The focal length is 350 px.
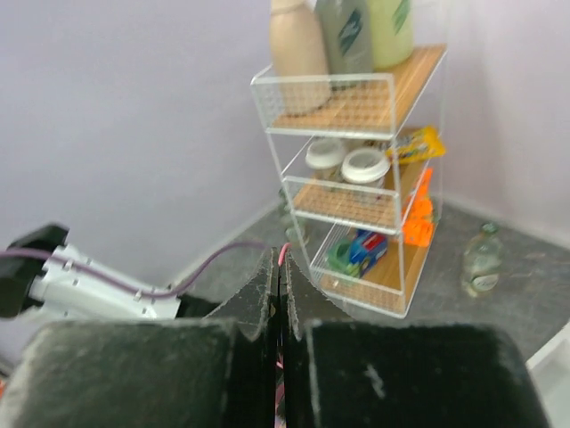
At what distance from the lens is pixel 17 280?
0.392 meters

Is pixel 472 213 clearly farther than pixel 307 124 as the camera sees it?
Yes

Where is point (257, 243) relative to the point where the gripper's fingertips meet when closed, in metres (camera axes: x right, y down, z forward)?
(-0.066, 0.060, 0.785)

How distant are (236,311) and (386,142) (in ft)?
1.977

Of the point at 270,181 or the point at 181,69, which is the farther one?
the point at 270,181

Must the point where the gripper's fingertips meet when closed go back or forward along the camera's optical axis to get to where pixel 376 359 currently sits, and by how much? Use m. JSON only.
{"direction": "back", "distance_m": 0.117}

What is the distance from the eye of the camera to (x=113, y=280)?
460 mm

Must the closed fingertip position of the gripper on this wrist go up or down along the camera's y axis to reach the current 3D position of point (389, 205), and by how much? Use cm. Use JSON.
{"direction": "up", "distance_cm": 3.3}

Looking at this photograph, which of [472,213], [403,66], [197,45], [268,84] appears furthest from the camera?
[472,213]

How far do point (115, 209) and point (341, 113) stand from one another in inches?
22.43

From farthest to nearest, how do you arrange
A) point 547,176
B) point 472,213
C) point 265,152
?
point 265,152 > point 472,213 > point 547,176

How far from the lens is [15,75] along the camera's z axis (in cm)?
59.3

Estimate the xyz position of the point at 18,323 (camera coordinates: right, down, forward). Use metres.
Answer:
(-0.569, 0.233, 0.738)

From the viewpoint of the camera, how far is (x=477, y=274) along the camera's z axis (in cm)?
63.0

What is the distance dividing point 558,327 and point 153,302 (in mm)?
677

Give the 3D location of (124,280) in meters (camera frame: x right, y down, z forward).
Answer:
(-0.219, 0.091, 0.476)

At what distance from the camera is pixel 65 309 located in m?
0.446

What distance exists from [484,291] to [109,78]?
0.839 m

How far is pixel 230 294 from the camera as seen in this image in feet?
2.721

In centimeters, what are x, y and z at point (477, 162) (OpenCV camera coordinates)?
(44.5, -11.8, 79.1)

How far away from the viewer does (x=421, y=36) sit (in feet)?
2.358

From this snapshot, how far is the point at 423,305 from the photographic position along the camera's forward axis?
693 mm

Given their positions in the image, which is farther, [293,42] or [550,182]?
[550,182]

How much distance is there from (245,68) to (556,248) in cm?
81.5

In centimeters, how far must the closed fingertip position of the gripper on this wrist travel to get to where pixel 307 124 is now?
38.2

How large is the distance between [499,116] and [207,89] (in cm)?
64.1

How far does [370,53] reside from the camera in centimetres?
53.4
